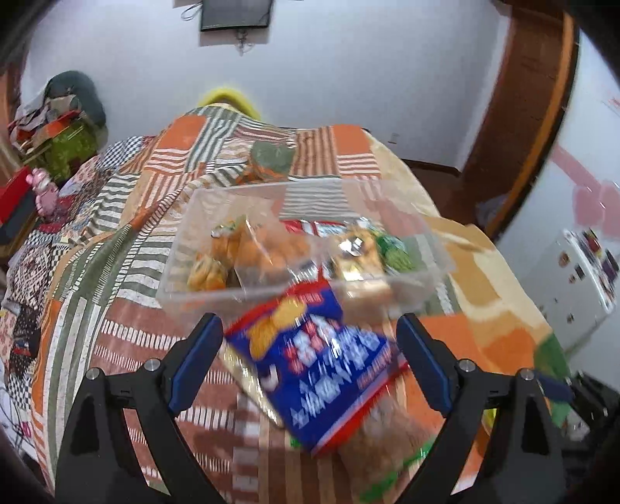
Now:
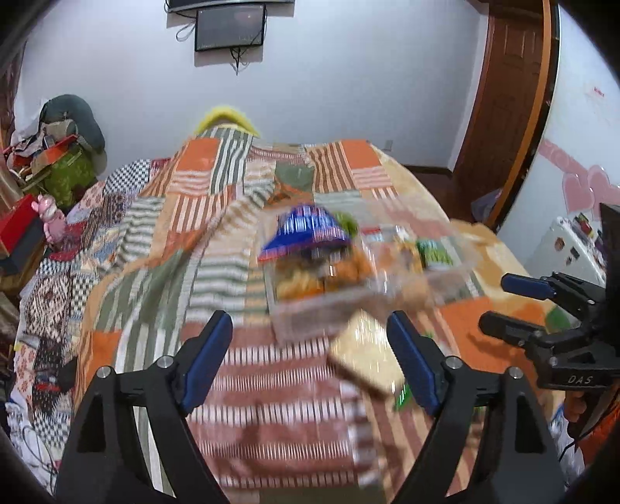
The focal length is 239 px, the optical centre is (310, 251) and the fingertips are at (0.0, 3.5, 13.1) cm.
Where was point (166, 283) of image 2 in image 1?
[109, 258]
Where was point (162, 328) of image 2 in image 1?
[98, 303]
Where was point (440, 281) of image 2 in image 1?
[399, 287]
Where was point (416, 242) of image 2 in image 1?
[379, 237]
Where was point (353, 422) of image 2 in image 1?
[239, 444]
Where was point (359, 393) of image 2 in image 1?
[257, 412]
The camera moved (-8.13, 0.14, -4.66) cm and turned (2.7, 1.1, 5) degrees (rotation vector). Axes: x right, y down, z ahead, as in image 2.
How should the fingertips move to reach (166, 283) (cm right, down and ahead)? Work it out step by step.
In image 1: (109, 258)
Lens distortion: too large to triangulate
Depth: about 28.0 cm
Right of the camera: about -19.6 cm
Down from the camera: about 4.4 cm
From the fingertips = (right, down, depth) - fingertips = (-19.6, 4.4, 28.0) - (0.0, 3.5, 13.1) = (-19.6, 0.9, 14.9) cm
If I closed now, would that point be between the fingertips? no
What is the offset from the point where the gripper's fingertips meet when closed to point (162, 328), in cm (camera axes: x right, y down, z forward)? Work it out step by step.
In image 1: (98, 303)
Lens distortion: too large to triangulate
Depth: about 24.7 cm
Right of the camera: about -18.7 cm
Down from the camera: about 9.8 cm
From the fingertips = (right, down, depth) - fingertips = (-18.7, 9.8, 24.7) - (0.0, 3.5, 13.1) = (-18.7, 6.3, 11.6) cm
If I closed now, would that point be between the fingertips? no
